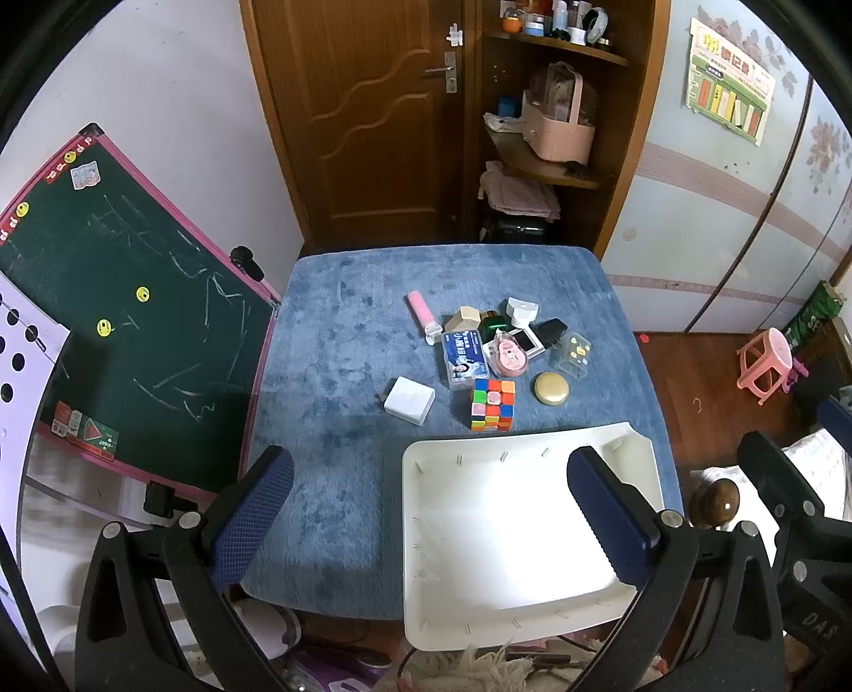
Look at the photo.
Q: As the camera sees it, how much left or right, up or down, and forward or back does the multicoloured puzzle cube @ (x=492, y=409) need to travel to get to the green chalkboard @ (x=173, y=373)?
A: left 52.1 cm, up 3.6 cm and forward 4.7 cm
Q: In the robot's view, is the multicoloured puzzle cube @ (x=492, y=409) narrower than 3 cm? Return a boolean.
A: false
